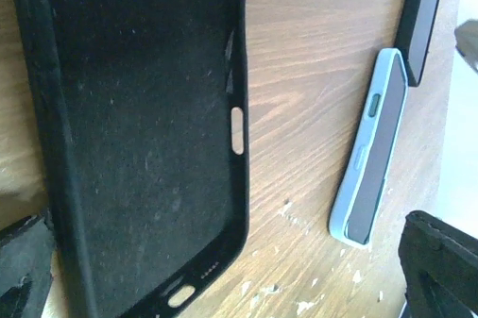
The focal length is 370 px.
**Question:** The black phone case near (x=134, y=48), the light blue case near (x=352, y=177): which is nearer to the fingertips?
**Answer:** black phone case

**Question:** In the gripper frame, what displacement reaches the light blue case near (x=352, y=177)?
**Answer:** right by 3.5 inches / down by 3.3 inches / forward by 5.4 inches

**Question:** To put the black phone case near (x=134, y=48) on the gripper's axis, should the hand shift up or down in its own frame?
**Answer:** up

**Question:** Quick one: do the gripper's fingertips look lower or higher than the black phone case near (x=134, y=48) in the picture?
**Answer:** lower

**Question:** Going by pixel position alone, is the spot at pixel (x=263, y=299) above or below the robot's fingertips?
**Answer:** below

